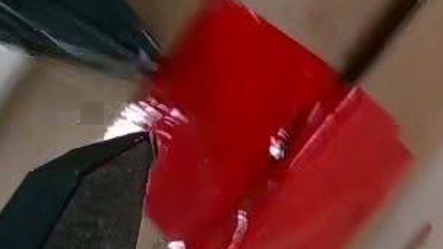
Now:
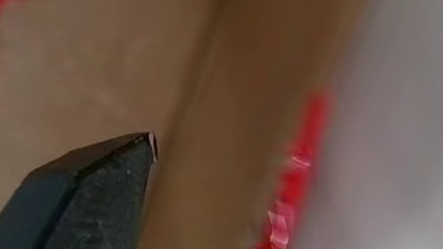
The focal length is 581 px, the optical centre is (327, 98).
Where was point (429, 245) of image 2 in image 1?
out of view
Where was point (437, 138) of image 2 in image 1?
out of view
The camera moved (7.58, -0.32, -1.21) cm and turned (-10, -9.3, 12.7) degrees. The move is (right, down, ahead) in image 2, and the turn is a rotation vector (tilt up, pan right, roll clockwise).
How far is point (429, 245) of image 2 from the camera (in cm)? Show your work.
In image 1: out of view, so can't triangulate
Depth ≈ 11.5 cm
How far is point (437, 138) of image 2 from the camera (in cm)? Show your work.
In image 1: out of view, so can't triangulate
Depth ≈ 11.5 cm
